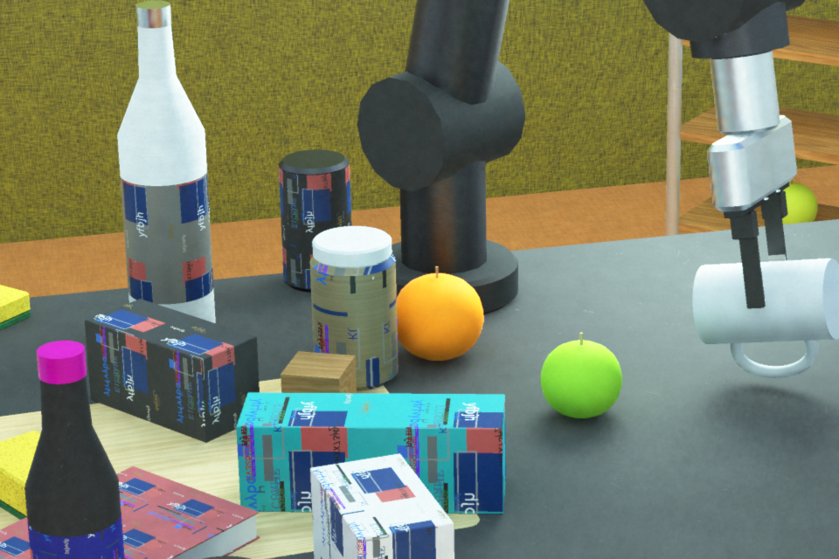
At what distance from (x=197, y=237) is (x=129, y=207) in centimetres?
6.4

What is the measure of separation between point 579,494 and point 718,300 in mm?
238

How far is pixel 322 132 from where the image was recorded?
4512 mm

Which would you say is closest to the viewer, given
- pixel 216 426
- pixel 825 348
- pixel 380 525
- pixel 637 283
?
pixel 380 525

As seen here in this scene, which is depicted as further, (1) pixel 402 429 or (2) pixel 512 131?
(2) pixel 512 131

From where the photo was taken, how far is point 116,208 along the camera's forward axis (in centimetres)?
447.4

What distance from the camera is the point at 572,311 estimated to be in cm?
214.0

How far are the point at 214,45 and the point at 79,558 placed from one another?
2.983 metres

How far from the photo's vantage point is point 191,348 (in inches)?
74.15

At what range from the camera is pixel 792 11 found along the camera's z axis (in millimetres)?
4641

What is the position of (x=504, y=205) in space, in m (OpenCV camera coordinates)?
(0.167, -0.144, 4.589)

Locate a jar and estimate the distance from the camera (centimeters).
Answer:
(356, 300), 194.4 centimeters

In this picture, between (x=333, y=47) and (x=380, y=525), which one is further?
(x=333, y=47)

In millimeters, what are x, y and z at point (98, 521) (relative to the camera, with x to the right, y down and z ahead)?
(-204, 154, 1490)

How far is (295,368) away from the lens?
190.3 cm

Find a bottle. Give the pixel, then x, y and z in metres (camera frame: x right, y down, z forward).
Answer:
(164, 180), at (-0.220, -0.086, 2.028)

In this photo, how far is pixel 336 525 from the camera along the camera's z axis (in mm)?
1598

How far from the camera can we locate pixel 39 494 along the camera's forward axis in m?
1.483

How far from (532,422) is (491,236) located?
2521 mm
